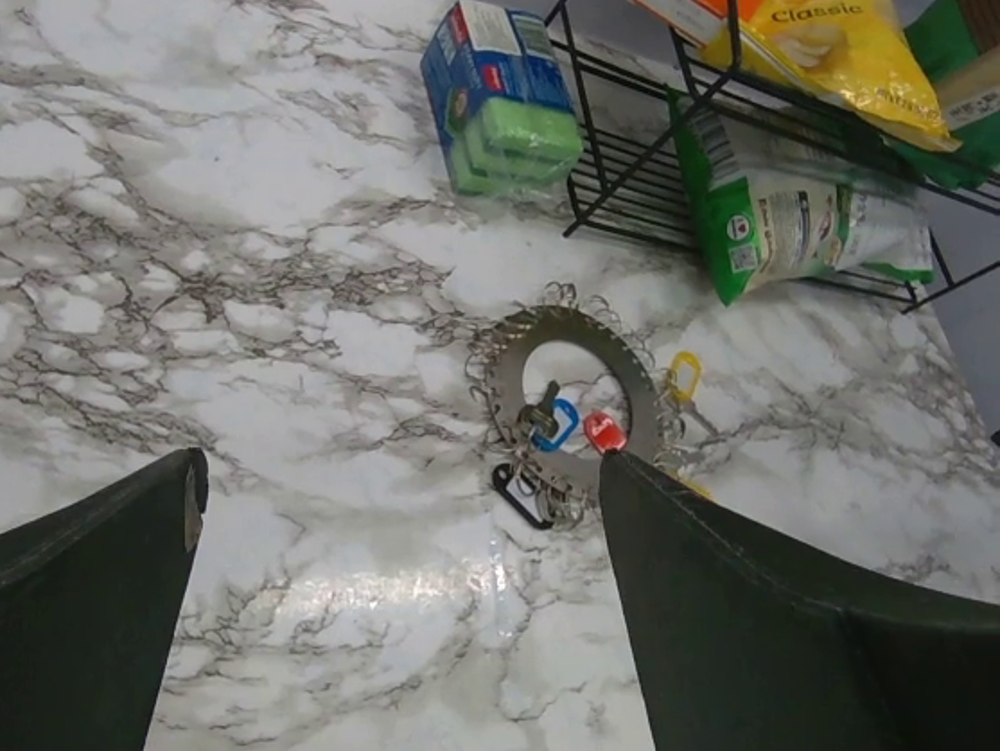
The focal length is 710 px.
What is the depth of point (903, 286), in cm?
72.8
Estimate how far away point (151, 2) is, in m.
0.448
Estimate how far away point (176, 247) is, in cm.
38.7
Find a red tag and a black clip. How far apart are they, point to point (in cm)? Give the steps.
Red tag: pixel (602, 432), depth: about 46.4 cm
Black clip: pixel (503, 473), depth: about 42.0 cm
Gap in the image plane: about 7.3 cm
Depth gap = 46.4 - 42.0 = 4.4 cm
Distance = sqrt(gap in the image plane^2 + depth gap^2) = sqrt(7.3^2 + 4.4^2) = 8.5 cm
